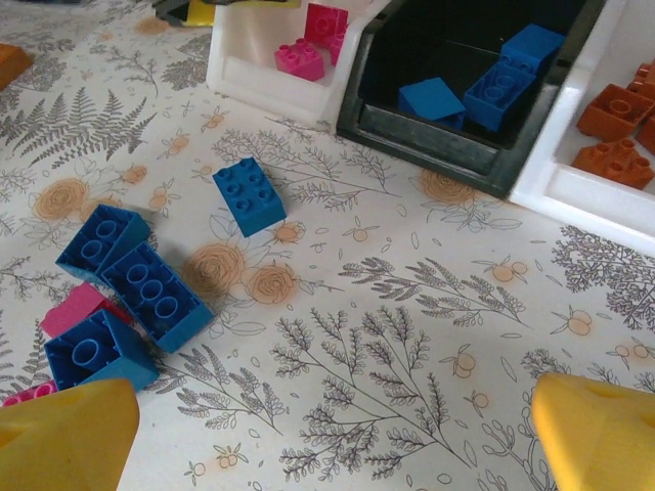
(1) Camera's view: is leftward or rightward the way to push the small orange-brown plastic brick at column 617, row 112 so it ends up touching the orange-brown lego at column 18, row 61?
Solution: Leftward.
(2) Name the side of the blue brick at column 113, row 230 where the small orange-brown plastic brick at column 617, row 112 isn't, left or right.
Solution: Left.
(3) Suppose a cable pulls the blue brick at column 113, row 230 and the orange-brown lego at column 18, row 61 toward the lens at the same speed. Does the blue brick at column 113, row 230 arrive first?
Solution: Yes.
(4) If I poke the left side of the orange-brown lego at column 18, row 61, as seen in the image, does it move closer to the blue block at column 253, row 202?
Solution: Yes.
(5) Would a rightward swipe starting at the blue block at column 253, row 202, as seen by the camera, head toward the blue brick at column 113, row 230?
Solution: No.
